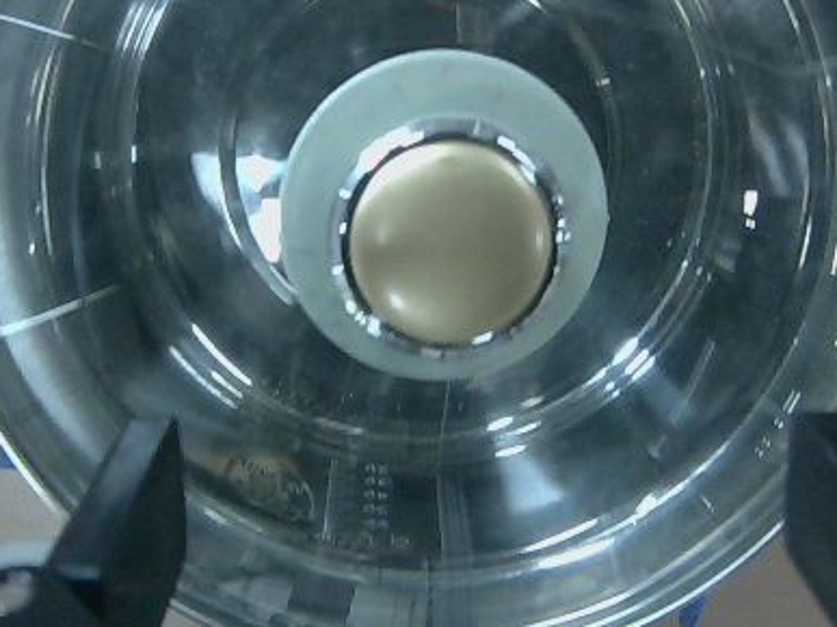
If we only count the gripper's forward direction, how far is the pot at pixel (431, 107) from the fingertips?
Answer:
about 4.8 cm
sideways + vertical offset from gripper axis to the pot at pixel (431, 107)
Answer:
0.8 cm left and 4.8 cm up
